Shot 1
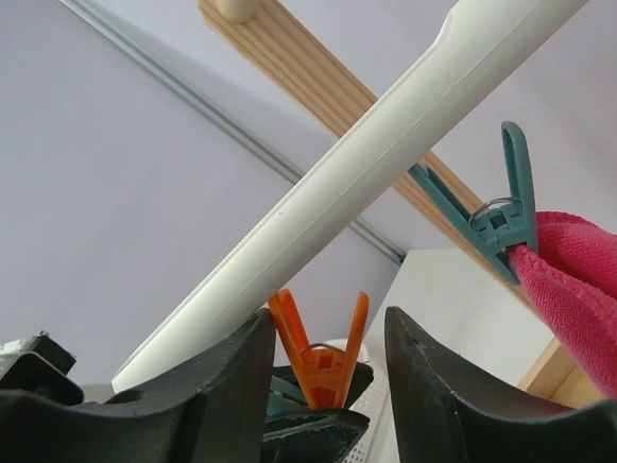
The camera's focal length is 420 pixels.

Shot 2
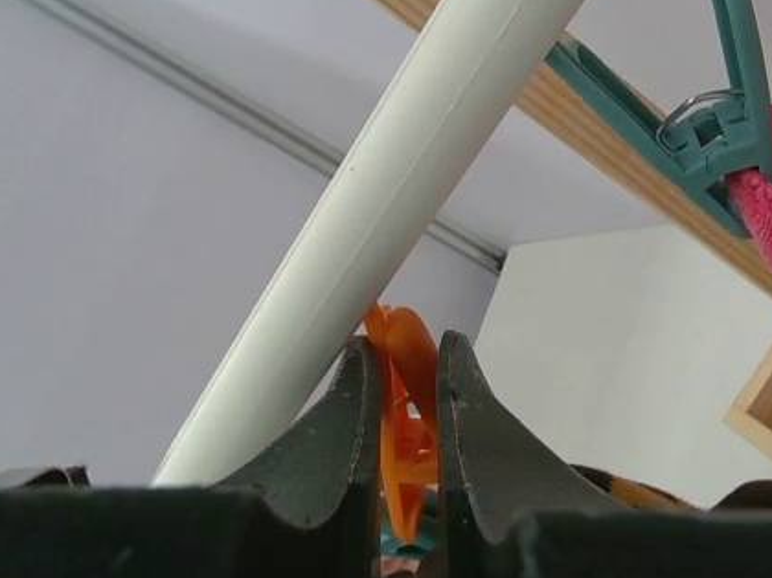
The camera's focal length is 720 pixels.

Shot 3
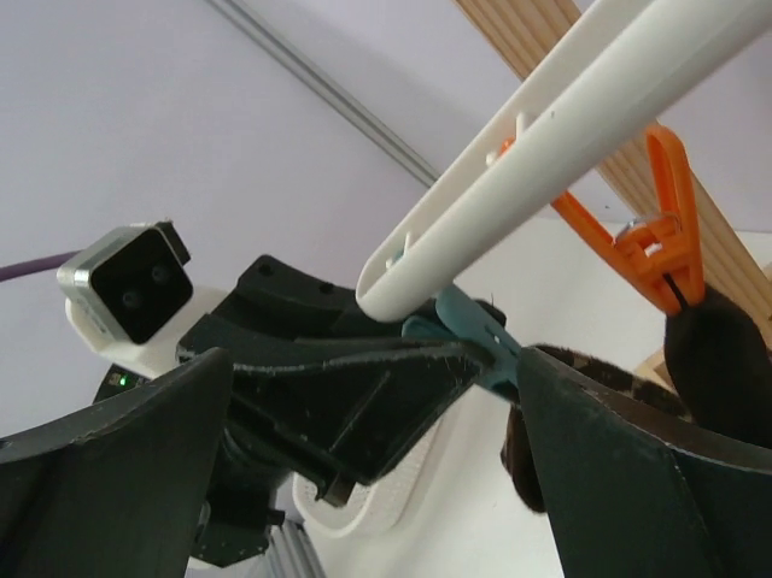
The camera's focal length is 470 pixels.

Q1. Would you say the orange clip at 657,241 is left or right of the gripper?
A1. Right.

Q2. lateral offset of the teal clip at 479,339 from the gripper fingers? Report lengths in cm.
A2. 3.5 centimeters right.

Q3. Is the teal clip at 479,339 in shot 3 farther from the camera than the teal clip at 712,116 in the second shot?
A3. Yes.

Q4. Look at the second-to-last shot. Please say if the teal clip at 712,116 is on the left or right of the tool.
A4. Right.

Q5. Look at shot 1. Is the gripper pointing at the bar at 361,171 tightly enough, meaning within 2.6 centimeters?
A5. No.

